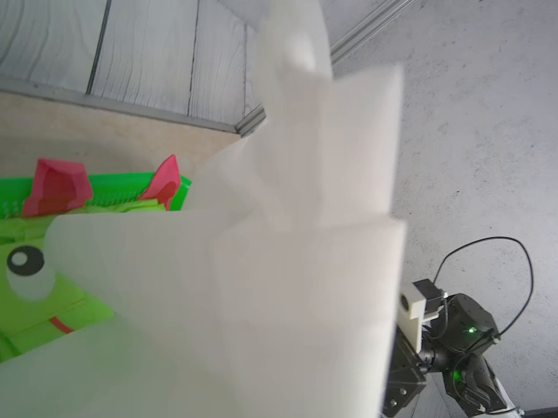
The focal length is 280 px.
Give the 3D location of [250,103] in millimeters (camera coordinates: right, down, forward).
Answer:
(-73, -267, 799)

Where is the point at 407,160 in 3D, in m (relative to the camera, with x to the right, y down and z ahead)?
(0.345, -0.120, 0.742)

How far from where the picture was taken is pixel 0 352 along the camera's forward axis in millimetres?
269

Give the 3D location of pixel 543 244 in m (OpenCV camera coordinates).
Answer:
(0.619, 0.077, 0.617)

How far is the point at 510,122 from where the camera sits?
0.63m

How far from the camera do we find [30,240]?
29.8 centimetres

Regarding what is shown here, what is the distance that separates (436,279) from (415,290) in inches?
18.98

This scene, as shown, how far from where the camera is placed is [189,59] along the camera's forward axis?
567 mm

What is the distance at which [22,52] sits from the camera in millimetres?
406

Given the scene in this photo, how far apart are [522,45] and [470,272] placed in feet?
1.66

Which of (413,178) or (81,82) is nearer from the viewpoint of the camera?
(81,82)

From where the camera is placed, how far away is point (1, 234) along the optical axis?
283mm

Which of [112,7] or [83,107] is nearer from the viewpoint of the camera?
[112,7]

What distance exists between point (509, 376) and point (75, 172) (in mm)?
979

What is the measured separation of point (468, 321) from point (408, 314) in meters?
0.10

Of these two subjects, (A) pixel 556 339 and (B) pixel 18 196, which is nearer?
(B) pixel 18 196

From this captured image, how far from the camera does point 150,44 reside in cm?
50.0

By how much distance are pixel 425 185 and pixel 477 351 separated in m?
0.44

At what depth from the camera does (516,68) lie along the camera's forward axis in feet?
2.03

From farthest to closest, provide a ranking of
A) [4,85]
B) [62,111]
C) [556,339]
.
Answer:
[556,339], [62,111], [4,85]

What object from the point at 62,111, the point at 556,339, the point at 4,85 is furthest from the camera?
the point at 556,339

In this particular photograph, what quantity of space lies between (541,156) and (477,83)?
0.702ft

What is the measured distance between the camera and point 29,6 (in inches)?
14.67
